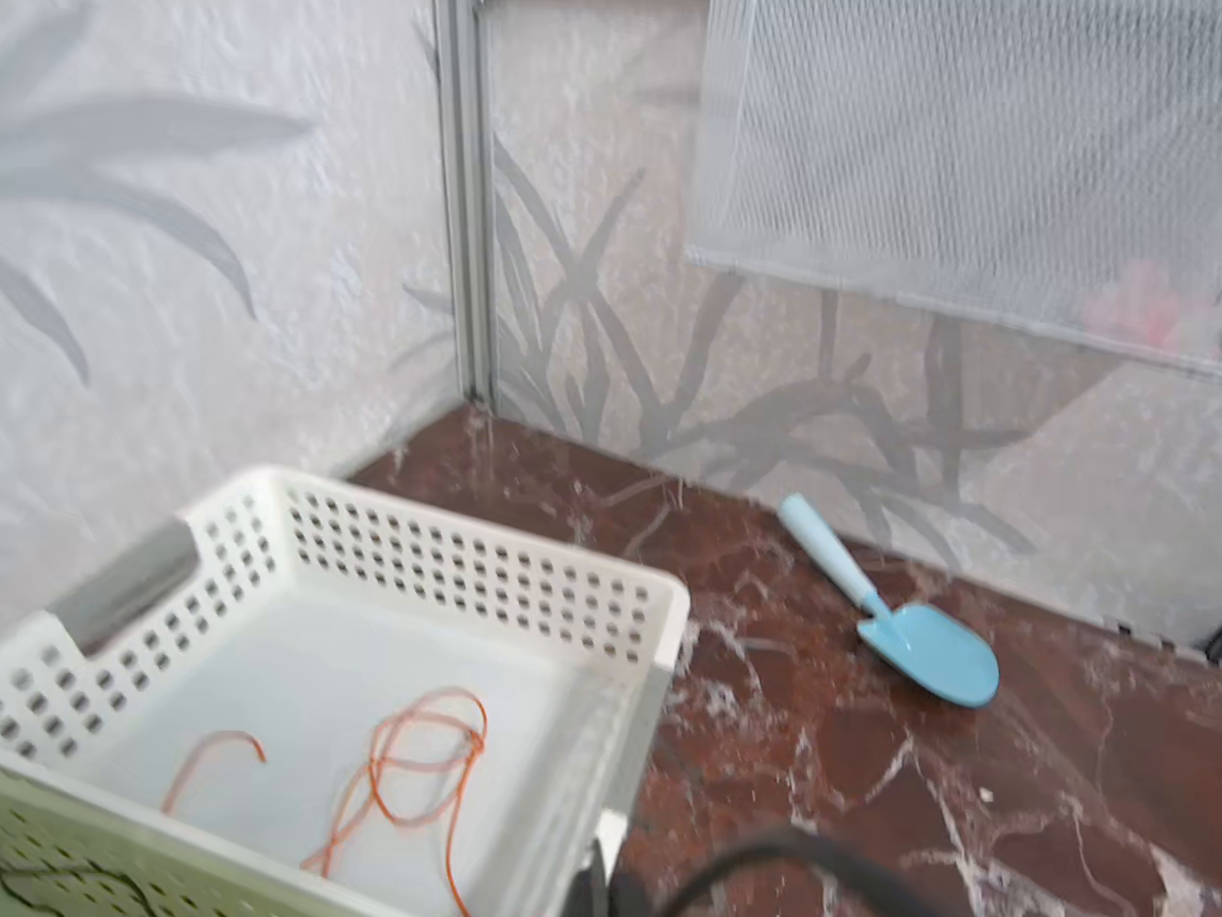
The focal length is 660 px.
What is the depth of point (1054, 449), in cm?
53.8
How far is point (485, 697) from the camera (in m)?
0.41
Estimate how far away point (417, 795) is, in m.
0.35
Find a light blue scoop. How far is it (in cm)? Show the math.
Location: (931, 650)
Edge pixels: (793, 539), (993, 697)
Size in the image = √((993 − 793)² + (697 − 539)²) = 255 px
Physical size ≈ 17.7 cm
Depth = focal length × physical size / size in the image = 660 × 17.7 / 255 = 45.8 cm
